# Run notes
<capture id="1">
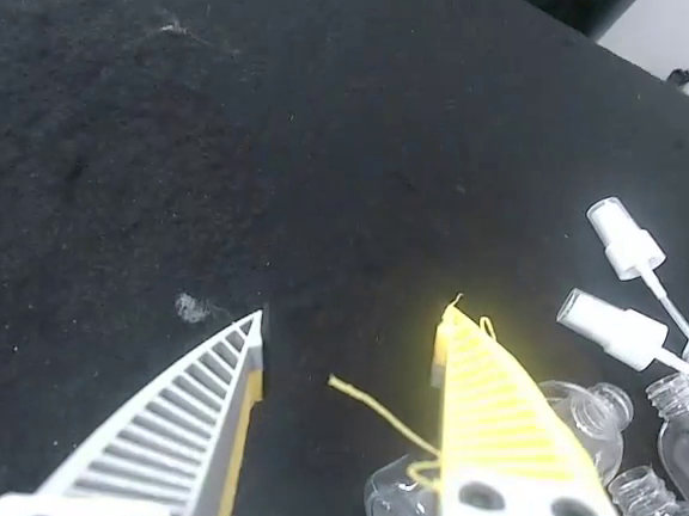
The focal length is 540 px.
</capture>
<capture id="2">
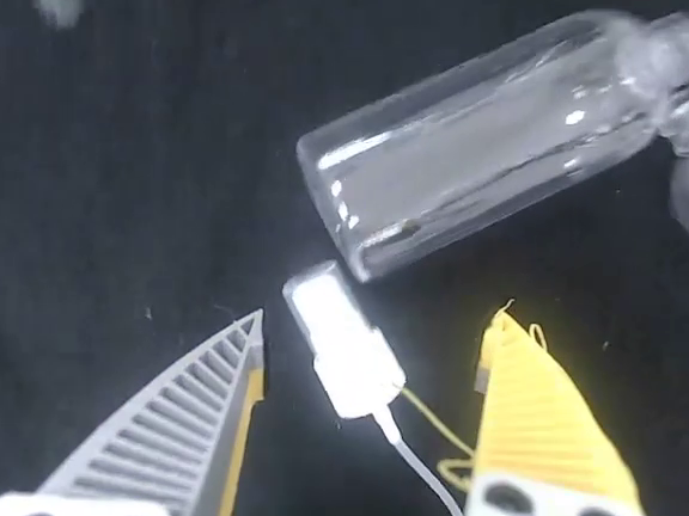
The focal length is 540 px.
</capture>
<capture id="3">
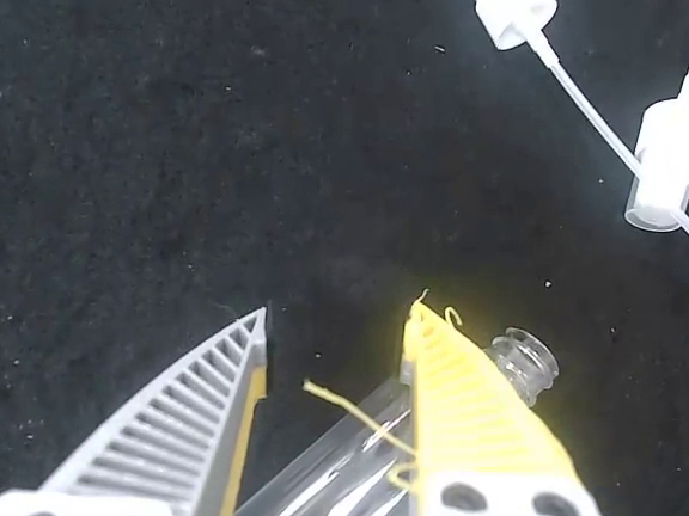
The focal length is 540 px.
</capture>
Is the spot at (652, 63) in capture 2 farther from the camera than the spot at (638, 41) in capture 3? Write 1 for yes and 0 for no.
0
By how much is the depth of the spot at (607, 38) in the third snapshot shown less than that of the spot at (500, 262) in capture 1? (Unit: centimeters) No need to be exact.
5 centimetres
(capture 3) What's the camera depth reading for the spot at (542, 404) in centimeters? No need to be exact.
18 centimetres
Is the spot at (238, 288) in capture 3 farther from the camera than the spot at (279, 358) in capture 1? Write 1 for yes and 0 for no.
0
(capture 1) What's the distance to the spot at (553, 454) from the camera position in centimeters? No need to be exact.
9 centimetres
